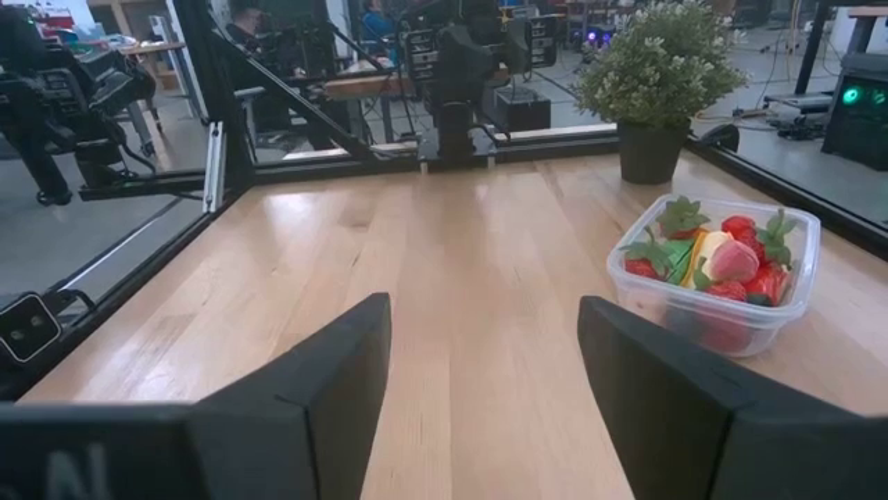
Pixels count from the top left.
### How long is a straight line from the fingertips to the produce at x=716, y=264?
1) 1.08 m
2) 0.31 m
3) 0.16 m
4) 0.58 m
2)

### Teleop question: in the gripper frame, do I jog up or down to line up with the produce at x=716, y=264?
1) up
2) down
2)

